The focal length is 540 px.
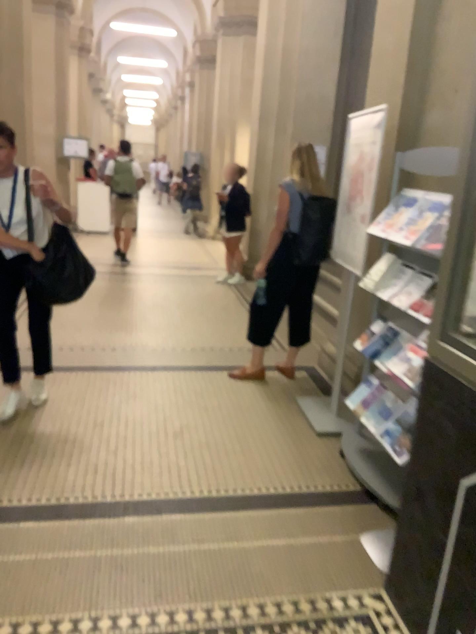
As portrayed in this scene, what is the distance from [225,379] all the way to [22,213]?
1757 millimetres

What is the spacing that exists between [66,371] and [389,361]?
2351 millimetres

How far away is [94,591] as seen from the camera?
1.87 m

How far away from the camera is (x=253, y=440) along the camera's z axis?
9.80ft

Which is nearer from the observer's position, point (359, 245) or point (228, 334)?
point (359, 245)

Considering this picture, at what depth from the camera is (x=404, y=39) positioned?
10.5ft

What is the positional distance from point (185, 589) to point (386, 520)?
0.95m

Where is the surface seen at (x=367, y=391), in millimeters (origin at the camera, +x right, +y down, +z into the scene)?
(672, 421, 2779)

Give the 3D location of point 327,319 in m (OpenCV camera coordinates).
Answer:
(0.78, 0.08, 4.66)

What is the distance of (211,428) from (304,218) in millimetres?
1510

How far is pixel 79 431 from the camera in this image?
2.95 m

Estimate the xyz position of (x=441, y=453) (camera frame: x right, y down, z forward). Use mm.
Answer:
(624, 438, 1640)

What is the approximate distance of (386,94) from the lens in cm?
340

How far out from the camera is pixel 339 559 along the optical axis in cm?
211

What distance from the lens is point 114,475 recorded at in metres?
2.56

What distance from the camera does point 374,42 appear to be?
353 centimetres

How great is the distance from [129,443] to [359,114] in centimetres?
220

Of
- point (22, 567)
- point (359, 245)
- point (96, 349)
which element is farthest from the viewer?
point (96, 349)

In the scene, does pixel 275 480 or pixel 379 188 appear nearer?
pixel 275 480

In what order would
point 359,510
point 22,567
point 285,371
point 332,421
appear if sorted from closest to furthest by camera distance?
1. point 22,567
2. point 359,510
3. point 332,421
4. point 285,371

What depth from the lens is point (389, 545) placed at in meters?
2.17

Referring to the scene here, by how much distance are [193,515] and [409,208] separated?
5.58 feet

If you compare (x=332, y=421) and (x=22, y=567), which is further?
(x=332, y=421)
